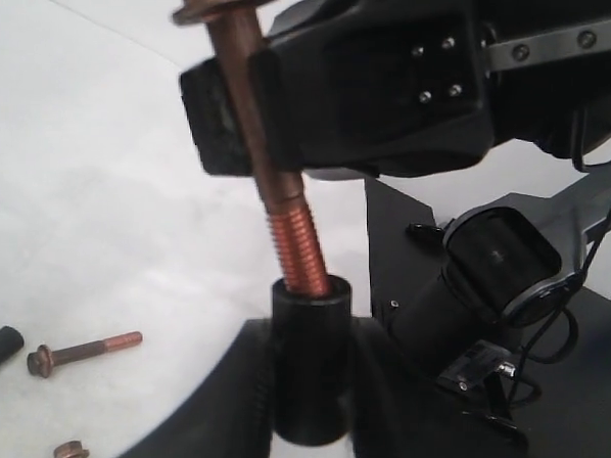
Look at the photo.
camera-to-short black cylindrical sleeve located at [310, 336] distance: 4.0 in
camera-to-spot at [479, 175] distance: 30.0 in
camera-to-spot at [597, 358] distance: 26.2 in
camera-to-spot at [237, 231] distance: 19.7 in
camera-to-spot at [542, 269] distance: 15.1 in
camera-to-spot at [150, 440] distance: 2.8 in
